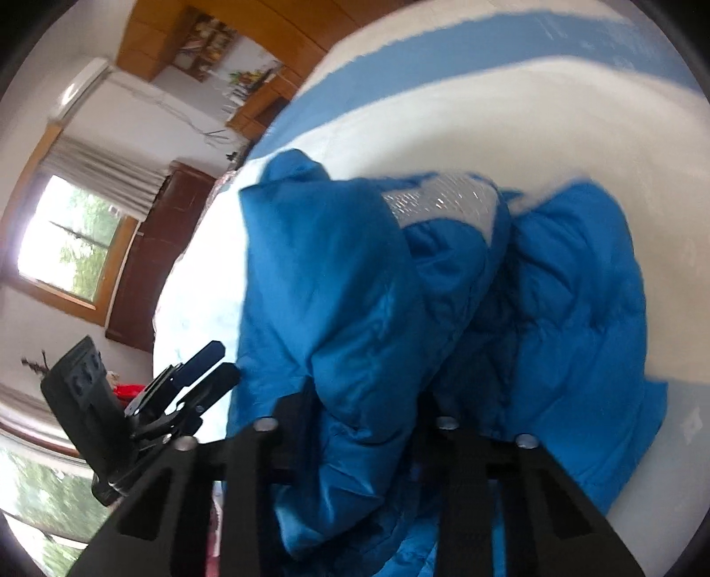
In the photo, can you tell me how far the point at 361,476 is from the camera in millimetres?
79

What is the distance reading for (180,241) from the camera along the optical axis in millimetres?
2050

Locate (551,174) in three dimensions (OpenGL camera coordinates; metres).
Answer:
(0.152, 0.098, -0.153)

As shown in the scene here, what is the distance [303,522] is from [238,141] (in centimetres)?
320.1

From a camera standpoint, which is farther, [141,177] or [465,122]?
[141,177]

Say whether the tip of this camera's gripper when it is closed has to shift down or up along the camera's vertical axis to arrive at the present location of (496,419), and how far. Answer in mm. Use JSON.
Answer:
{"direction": "down", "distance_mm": 30}

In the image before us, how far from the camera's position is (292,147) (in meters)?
0.474

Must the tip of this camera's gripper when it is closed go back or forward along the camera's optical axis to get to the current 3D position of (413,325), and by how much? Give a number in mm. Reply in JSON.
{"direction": "back", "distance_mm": 34}

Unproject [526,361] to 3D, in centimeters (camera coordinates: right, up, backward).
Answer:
(9.6, -3.4, -12.8)

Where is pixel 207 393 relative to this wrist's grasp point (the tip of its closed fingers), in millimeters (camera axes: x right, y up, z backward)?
(-100, -26, -27)

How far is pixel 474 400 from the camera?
0.136 metres

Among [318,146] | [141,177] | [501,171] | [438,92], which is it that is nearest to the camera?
[501,171]

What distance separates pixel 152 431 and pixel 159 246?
246.1 centimetres

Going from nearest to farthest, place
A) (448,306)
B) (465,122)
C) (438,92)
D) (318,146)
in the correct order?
1. (448,306)
2. (465,122)
3. (438,92)
4. (318,146)

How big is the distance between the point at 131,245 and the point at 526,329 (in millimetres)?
2596

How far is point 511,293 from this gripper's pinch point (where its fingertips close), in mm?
101

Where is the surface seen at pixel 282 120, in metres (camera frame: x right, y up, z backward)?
(-0.197, 0.491, -0.604)

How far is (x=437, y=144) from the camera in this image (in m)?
0.238

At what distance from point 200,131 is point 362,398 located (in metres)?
3.139

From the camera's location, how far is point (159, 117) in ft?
5.619

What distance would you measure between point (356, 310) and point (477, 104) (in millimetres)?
286

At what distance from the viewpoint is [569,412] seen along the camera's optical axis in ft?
0.337

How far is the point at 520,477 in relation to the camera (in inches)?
2.12

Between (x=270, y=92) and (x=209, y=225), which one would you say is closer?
(x=209, y=225)

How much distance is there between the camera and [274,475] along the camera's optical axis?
0.066 meters

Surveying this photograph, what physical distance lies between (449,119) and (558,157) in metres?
0.135

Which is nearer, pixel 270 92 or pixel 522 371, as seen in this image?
pixel 522 371
